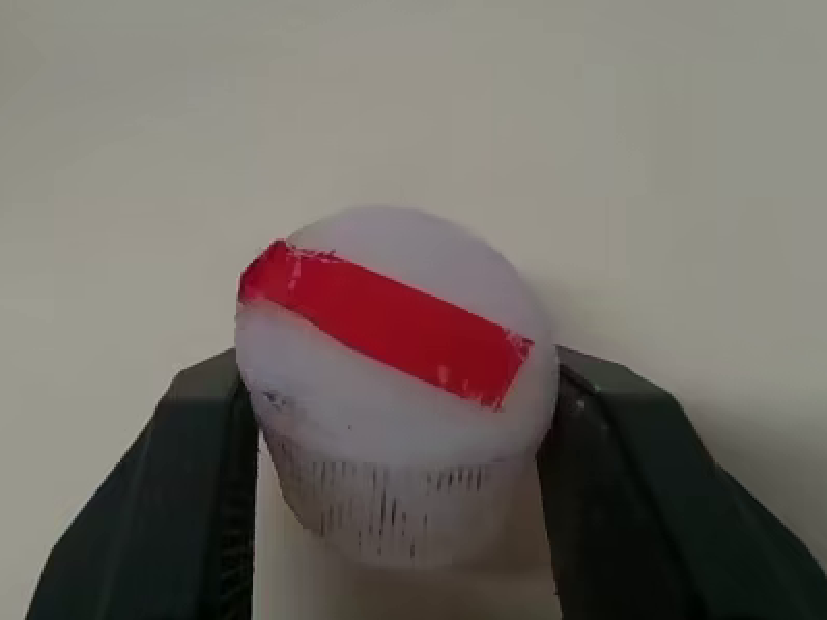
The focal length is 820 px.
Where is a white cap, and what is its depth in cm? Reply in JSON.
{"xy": [396, 384], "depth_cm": 7.5}
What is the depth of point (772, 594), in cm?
6.1
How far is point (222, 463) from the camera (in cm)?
7.1
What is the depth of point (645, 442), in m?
0.071
